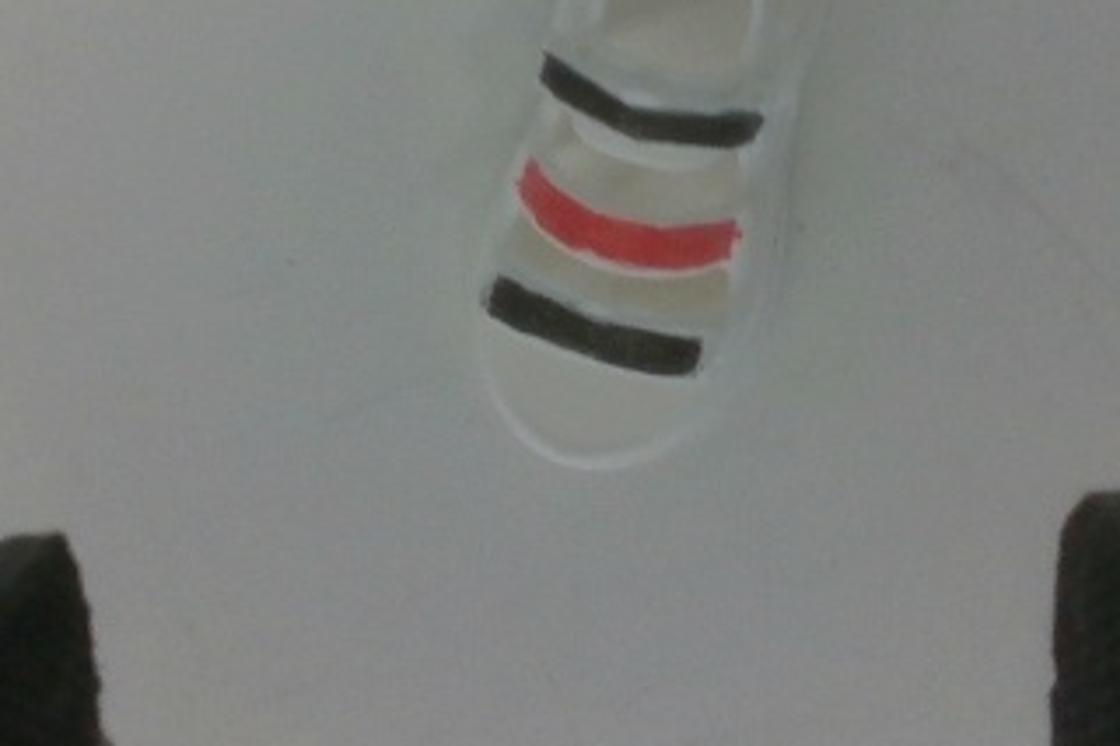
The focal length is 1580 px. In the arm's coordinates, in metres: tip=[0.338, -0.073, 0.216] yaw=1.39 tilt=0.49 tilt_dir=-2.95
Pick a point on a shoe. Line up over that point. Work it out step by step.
Shoe: at (659, 155)
Spot straight below the gripper: (758, 438)
Error right in the image: about -0.011 m
Error up in the image: about 0.051 m
Image right, in the arm's axes = (cos(yaw), sin(yaw)) = (cos(1.39), sin(1.39)) = (0.180, 0.984)
Image up, in the arm's axes = (-sin(yaw), cos(yaw)) = (-0.984, 0.180)
Move = error right * image right + error up * image up = -0.011 * (0.180, 0.984) + 0.051 * (-0.984, 0.180) = (-0.052, -0.002) m
Target = tip + move = (0.338, -0.073) + (-0.052, -0.002) = (0.286, -0.075) m
Distance to move = sqrt((-0.052)^2 + (-0.002)^2) = 0.052 m
Already lined up (within 0.02 m)? 0.052 >= 0.02, so no
